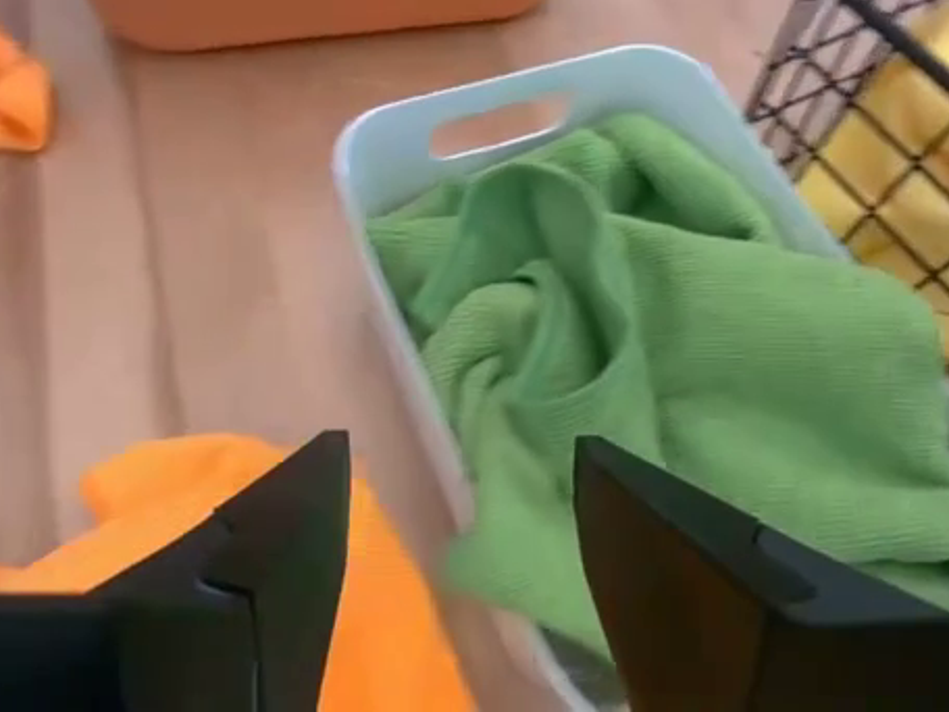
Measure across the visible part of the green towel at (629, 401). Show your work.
Actual span ≈ 12.5 cm
Edges: (458, 441), (937, 332)
Span in the image = sqrt((937 - 458)^2 + (441 - 332)^2) = 491 px
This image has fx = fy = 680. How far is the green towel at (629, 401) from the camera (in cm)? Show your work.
Distance = focal length * actual span / span in the image = 680 * 12.5 / 491 = 17.3 cm
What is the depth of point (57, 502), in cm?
23.8
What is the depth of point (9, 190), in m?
0.294
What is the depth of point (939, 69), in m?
0.179
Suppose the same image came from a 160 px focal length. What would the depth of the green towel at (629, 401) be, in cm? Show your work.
Distance = focal length * actual span / span in the image = 160 * 12.5 / 491 = 4.1 cm
